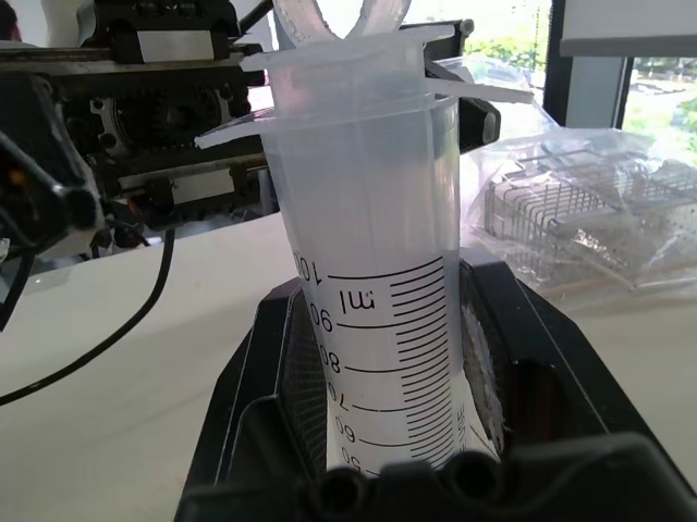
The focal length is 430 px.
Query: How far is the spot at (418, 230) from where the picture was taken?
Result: 7.6 cm
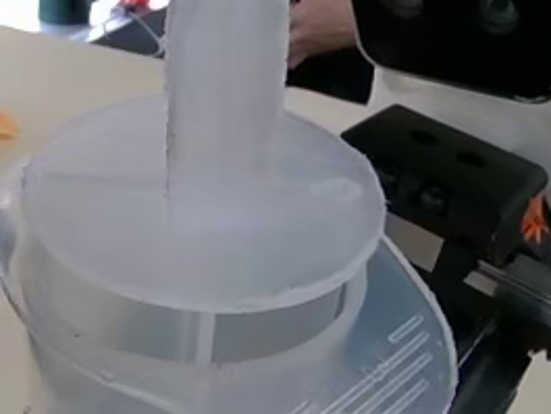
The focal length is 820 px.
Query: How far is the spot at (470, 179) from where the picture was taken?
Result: 14.9 cm
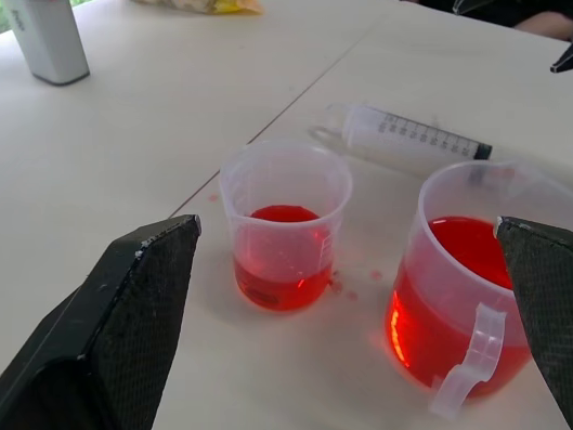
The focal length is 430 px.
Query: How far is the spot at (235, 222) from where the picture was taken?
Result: 23.8 cm
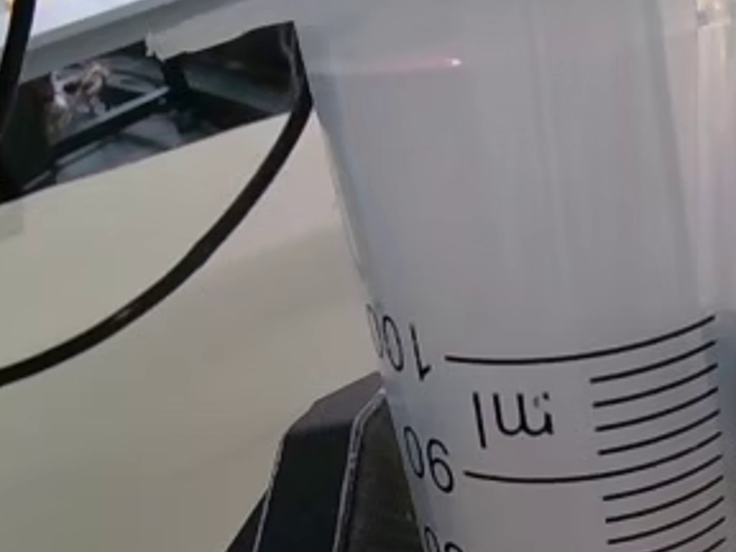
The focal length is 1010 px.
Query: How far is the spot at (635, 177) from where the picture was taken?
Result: 7.3 cm
